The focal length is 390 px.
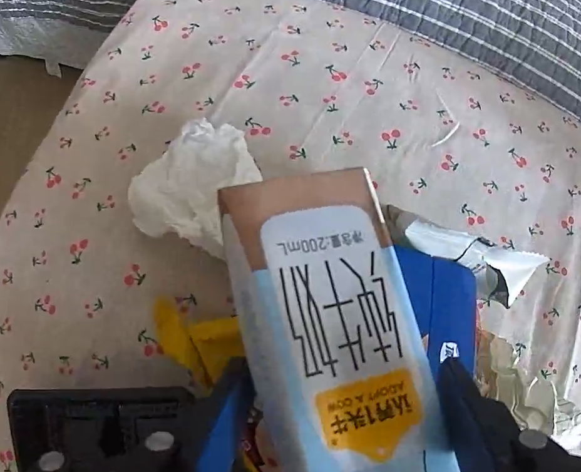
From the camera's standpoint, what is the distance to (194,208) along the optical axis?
214mm

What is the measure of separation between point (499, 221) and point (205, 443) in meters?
0.244

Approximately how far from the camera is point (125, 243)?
221 mm

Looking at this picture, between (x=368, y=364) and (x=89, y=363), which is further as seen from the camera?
(x=89, y=363)

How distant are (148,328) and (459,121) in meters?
0.259

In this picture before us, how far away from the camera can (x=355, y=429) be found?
89 mm

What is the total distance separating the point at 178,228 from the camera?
206 millimetres

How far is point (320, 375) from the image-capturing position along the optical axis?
0.094 metres

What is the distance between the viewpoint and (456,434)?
0.279ft

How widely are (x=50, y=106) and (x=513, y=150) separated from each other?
2.532 ft

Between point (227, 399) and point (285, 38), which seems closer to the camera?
point (227, 399)

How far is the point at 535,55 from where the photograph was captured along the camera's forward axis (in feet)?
0.890

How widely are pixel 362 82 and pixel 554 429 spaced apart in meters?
0.263

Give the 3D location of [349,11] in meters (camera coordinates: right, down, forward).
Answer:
(0.045, -0.199, 0.297)

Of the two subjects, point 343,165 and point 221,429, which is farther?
point 343,165

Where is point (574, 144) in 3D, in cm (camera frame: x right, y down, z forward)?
(24.6, -8.8, 26.7)

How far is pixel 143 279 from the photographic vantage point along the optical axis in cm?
21.5
